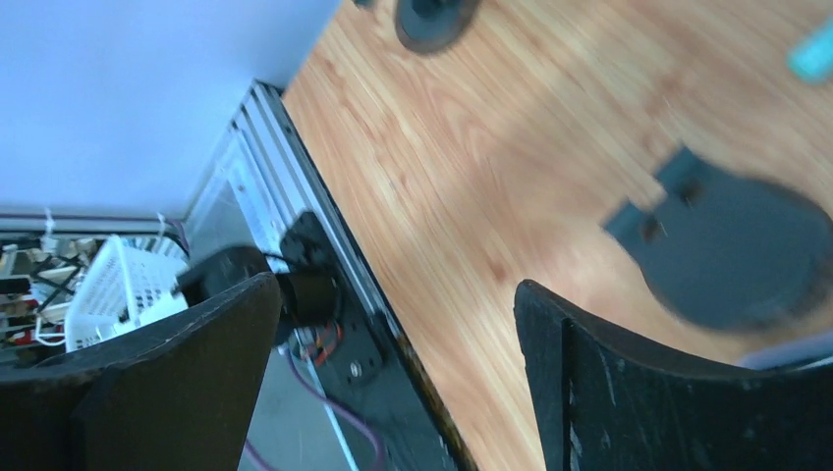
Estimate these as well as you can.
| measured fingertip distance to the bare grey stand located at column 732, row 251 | 16.7 centimetres. |
